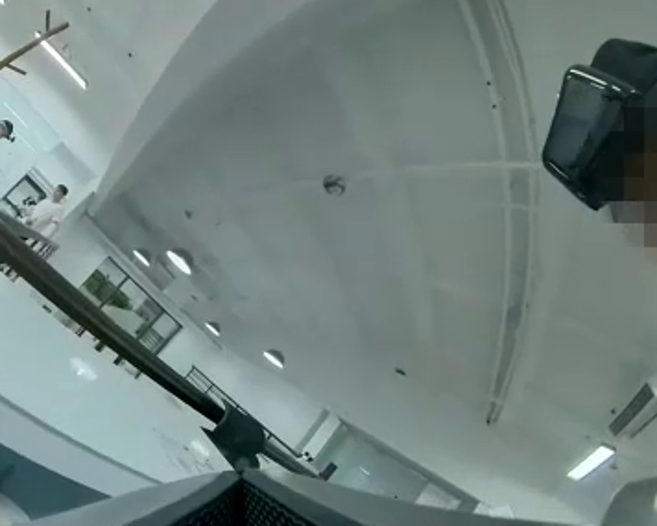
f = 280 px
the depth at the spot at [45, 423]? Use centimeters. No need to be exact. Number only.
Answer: 8
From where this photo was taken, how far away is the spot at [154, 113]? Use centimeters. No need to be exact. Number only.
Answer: 164
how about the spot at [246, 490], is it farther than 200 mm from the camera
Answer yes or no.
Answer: no
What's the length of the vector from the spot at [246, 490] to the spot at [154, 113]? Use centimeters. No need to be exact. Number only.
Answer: 224
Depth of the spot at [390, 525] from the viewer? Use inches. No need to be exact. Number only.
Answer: 2
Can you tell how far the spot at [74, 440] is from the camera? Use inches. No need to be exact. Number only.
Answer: 3
